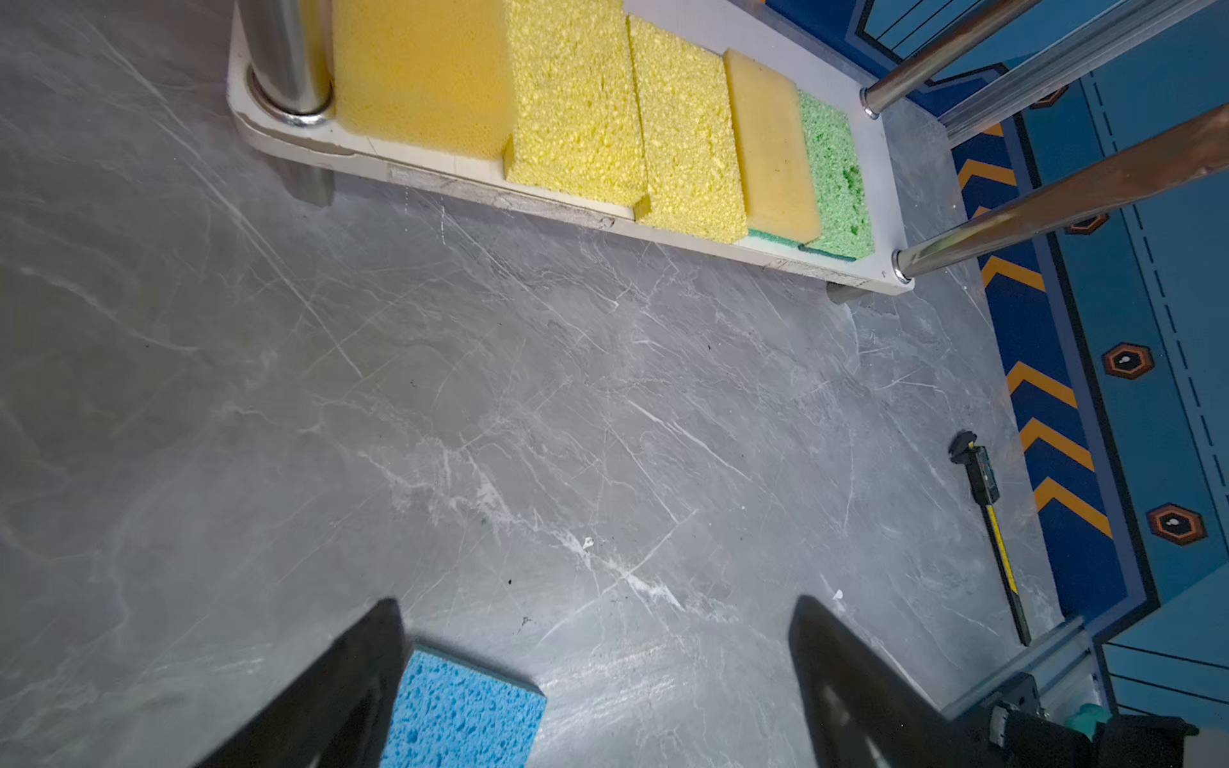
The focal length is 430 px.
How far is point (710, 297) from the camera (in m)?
0.358
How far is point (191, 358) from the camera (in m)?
0.192
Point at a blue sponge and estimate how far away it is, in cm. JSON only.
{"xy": [467, 718], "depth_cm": 20.6}
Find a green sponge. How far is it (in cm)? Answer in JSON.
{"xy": [847, 241], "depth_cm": 31.9}
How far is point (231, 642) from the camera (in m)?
0.181
